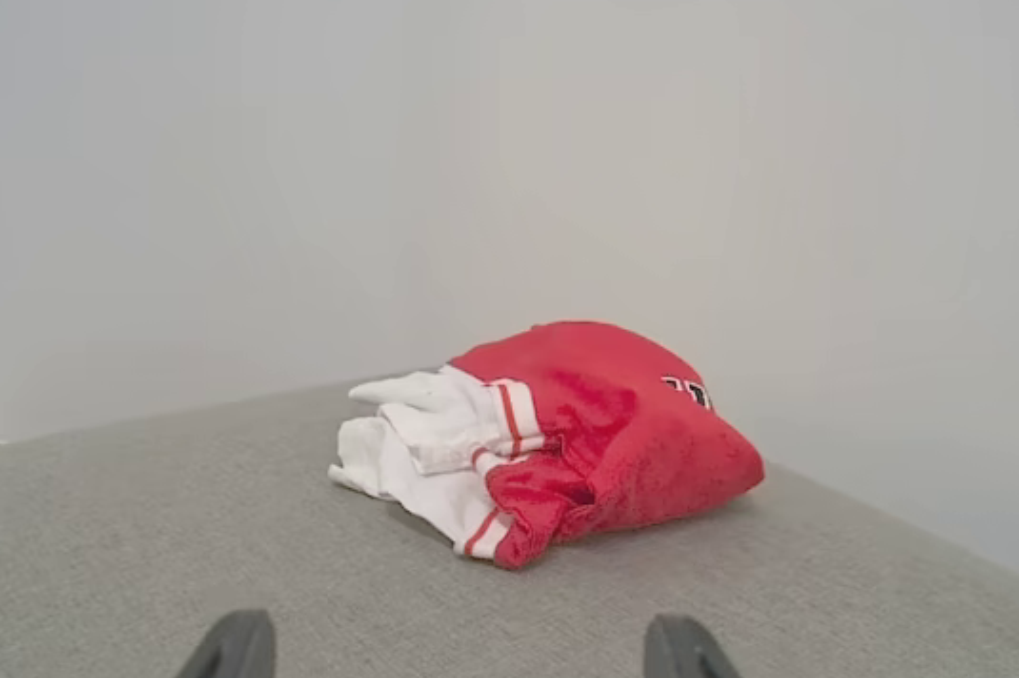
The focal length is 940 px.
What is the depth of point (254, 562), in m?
0.394
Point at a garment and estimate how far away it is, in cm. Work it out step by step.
Location: (555, 442)
Opposite edges: (371, 494), (706, 392)
Size in pixels = √((706 − 371)² + (494 − 392)²) = 350 px
True size ≈ 16.2 cm
Depth = focal length × true size / size in pixels = 940 × 16.2 / 350 = 43.5 cm
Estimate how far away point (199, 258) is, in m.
0.990
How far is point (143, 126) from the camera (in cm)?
91.3
